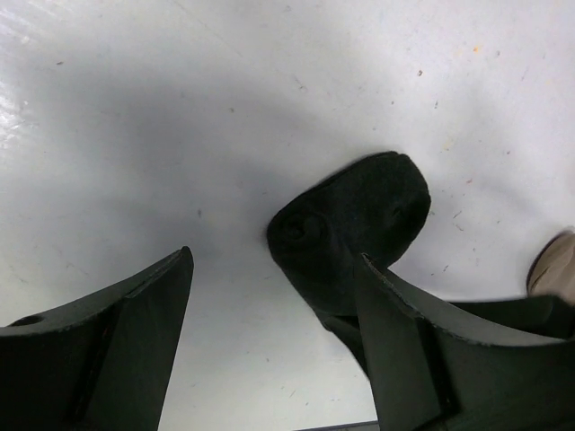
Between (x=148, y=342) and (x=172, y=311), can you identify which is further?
(x=172, y=311)

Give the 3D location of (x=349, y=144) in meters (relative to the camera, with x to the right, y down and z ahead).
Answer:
(0.035, -0.041, 0.194)

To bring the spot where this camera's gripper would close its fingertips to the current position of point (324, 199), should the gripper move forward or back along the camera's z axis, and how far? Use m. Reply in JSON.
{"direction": "forward", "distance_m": 0.045}

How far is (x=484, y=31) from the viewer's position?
203 mm

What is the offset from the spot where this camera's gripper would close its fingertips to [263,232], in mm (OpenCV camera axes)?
(-6, -10, 43)

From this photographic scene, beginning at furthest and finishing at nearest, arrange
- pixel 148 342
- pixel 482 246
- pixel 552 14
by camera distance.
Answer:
pixel 482 246 > pixel 552 14 > pixel 148 342

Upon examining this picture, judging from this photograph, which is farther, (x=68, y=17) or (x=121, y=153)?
(x=121, y=153)

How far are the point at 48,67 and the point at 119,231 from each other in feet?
0.23

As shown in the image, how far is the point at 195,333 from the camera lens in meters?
0.20

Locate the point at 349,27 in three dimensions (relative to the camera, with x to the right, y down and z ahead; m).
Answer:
(0.030, -0.089, 0.164)

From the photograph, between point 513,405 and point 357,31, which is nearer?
point 513,405

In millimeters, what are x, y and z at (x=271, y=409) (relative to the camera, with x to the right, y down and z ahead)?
(-11, 149, 270)

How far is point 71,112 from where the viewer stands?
0.13 metres

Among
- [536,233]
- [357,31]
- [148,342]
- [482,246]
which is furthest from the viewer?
[536,233]

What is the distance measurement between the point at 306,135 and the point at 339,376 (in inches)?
8.38

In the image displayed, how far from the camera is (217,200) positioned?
0.564 feet

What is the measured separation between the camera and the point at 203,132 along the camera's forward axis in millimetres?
154

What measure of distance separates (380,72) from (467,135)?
0.09 meters

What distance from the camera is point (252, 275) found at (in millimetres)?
203

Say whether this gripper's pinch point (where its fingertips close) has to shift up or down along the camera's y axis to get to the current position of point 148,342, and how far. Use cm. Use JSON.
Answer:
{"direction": "down", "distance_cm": 2.0}

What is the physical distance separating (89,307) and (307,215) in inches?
4.89

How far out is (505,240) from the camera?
0.32 meters

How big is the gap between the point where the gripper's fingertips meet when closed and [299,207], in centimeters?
5.0

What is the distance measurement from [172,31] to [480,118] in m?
0.20

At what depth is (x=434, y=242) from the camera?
27.2cm

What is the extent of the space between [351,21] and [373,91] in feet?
0.12

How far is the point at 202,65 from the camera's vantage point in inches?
5.60
